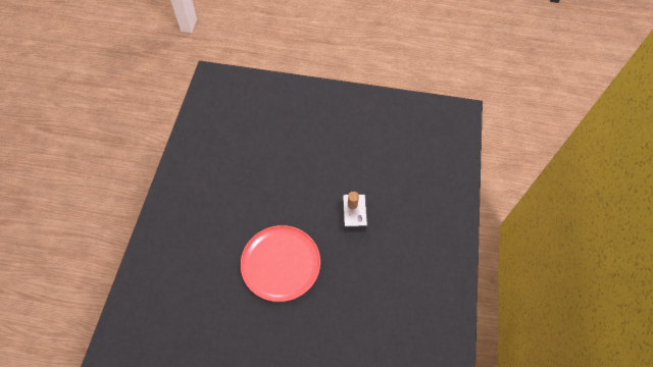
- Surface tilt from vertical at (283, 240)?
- 90°.
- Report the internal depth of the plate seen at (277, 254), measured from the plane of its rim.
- 0.3 inches.
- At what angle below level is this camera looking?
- 61°.
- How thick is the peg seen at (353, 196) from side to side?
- 0.9 inches.
